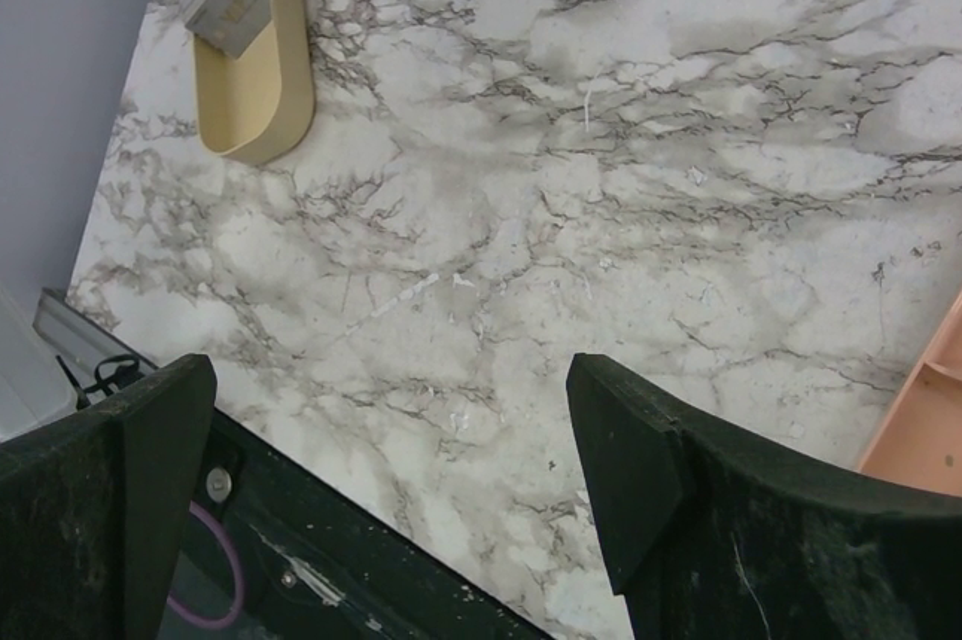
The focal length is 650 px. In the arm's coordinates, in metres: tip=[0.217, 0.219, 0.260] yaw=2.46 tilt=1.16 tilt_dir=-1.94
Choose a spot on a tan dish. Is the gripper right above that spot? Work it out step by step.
Tan dish: at (958, 445)
Spot straight below the gripper: (667, 387)
Gap right in the picture ≈ 0.121 m
Gap up in the picture ≈ -0.028 m
Picture right, in the arm's axes = (cos(yaw), sin(yaw)) = (cos(2.46), sin(2.46)) = (-0.777, 0.630)
Picture up, in the arm's axes = (-sin(yaw), cos(yaw)) = (-0.630, -0.777)
Move = gap right · picture right + gap up · picture up = 0.121 · (-0.777, 0.630) + (-0.028) · (-0.630, -0.777) = (-0.076, 0.098) m
Goal = tip + move = (0.217, 0.219) + (-0.076, 0.098) = (0.141, 0.317) m
Distance to move = √((-0.076)² + 0.098²) = 0.124 m
Lined up (within 0.02 m)? 0.124 ≥ 0.02, so no
